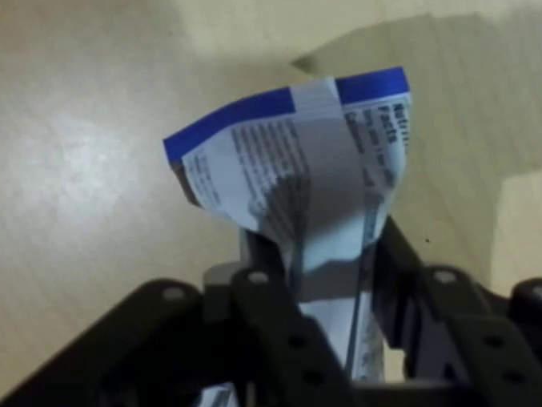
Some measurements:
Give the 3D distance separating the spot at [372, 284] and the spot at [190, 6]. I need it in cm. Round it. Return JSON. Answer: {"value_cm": 12}
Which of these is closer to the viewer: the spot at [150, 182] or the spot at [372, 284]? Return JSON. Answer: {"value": "spot at [372, 284]"}
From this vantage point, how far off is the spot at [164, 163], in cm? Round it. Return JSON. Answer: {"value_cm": 24}
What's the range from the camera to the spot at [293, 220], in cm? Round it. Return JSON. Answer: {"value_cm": 16}
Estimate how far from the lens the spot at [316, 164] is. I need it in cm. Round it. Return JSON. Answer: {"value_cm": 15}
